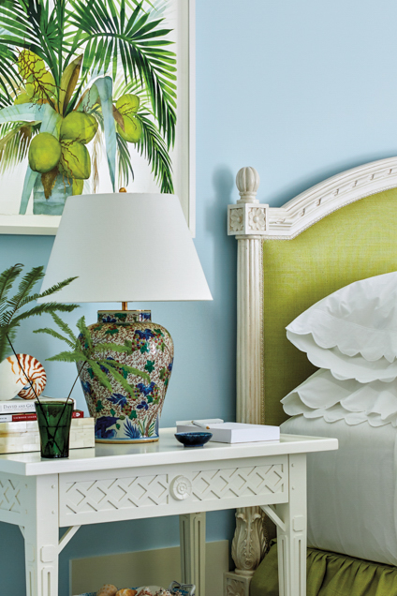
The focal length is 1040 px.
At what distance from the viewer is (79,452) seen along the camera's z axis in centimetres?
215

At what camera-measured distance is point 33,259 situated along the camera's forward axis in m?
2.63

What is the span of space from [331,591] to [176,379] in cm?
68

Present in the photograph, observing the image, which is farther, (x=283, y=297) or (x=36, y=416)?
(x=283, y=297)

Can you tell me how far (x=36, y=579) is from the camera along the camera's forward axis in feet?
6.61

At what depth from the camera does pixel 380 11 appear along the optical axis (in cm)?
327

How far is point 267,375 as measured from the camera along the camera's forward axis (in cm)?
289

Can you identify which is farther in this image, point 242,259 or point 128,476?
point 242,259

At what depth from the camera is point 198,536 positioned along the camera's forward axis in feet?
8.79

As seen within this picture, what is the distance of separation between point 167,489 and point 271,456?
294 mm

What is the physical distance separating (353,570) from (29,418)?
0.95 m

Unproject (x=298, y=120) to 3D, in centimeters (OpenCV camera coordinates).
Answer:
(29, -52, 307)

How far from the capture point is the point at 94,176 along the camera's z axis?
2.70 meters

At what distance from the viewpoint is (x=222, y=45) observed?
2938 millimetres

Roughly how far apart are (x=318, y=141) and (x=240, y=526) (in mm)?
1146

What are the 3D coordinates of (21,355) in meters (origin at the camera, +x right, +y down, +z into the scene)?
(-0.40, 0.13, 2.36)

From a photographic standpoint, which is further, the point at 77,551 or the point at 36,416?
the point at 77,551

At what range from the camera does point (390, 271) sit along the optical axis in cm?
314

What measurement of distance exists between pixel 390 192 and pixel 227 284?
618 mm

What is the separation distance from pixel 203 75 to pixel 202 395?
0.89m

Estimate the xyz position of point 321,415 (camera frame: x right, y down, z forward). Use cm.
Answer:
(32, 31, 273)
